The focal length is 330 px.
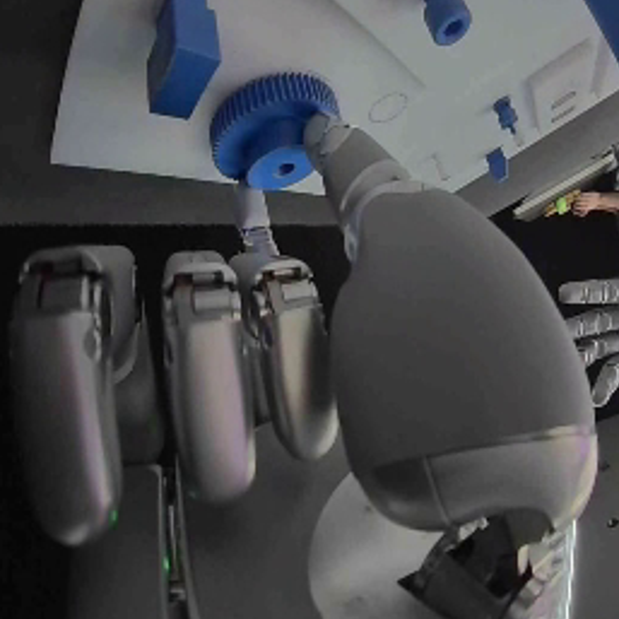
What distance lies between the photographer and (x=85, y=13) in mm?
60

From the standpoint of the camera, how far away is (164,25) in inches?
2.46

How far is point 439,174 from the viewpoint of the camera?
27.1cm

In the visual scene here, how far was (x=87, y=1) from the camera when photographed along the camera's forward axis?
0.189ft

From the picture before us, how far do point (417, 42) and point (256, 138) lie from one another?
0.226 ft

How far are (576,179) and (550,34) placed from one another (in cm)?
167.5

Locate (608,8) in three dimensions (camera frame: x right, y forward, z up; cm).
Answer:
(10.4, 5.9, 7.8)

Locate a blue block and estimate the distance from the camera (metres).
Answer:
[181, 44], 0.058 metres

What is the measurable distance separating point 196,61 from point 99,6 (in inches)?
1.42

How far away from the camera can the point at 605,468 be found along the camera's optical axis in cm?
178.4

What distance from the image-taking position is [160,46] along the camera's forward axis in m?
0.065

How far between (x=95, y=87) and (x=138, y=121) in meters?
0.022

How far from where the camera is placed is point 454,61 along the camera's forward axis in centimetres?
10.8

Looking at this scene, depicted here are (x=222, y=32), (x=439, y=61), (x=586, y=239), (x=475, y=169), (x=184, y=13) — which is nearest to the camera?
(x=184, y=13)

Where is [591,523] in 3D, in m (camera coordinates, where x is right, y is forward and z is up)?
(1.743, 1.500, -1.244)

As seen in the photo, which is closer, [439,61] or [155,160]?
[439,61]

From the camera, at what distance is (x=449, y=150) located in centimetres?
22.8

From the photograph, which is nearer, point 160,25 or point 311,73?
point 160,25
